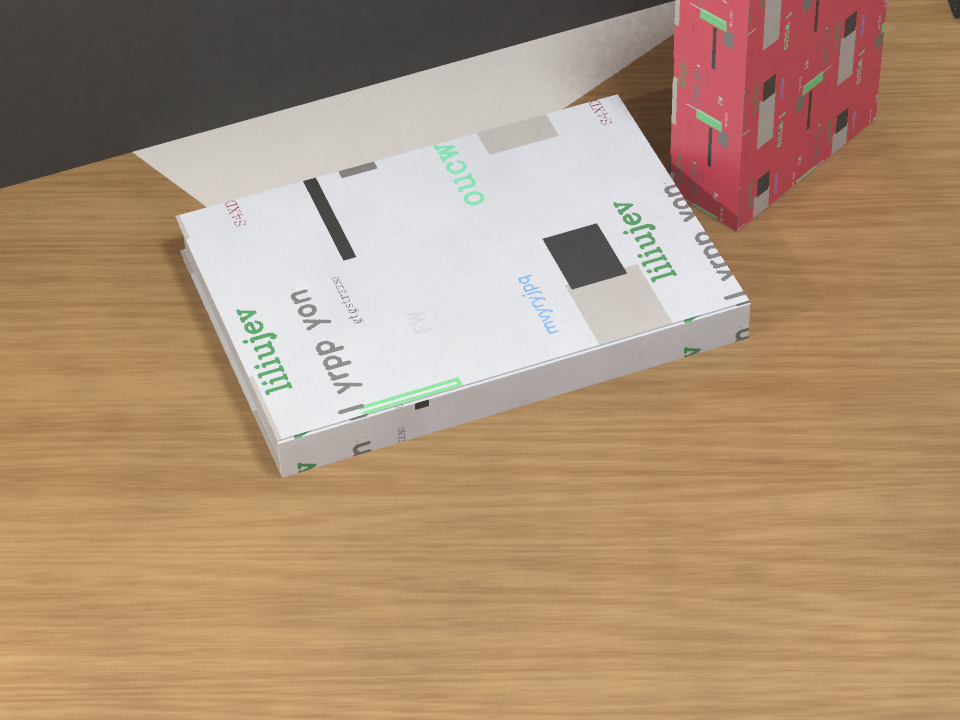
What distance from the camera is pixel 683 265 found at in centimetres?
113.9

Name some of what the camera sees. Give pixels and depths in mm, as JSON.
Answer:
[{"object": "book", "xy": [457, 282], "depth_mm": 1136}]

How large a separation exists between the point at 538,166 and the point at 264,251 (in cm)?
11.8

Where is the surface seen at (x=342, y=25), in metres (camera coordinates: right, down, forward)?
(-0.057, -0.140, 1.218)

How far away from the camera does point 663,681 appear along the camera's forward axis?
1.024 m

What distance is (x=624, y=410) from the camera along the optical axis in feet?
3.655

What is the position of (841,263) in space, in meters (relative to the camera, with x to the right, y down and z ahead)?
(0.144, -0.039, 1.166)

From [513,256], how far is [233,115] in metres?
0.157

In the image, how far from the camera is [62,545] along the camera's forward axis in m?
1.074

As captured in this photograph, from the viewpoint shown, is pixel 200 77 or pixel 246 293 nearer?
pixel 246 293

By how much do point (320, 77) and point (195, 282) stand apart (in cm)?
12.0

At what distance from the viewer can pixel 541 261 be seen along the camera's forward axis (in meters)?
1.142

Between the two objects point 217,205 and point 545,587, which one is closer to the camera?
point 545,587

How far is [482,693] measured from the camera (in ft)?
3.355

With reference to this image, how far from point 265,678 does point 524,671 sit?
91 mm

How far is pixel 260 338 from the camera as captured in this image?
3.665 ft

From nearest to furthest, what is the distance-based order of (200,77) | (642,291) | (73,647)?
(73,647), (642,291), (200,77)

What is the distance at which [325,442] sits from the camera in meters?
1.090
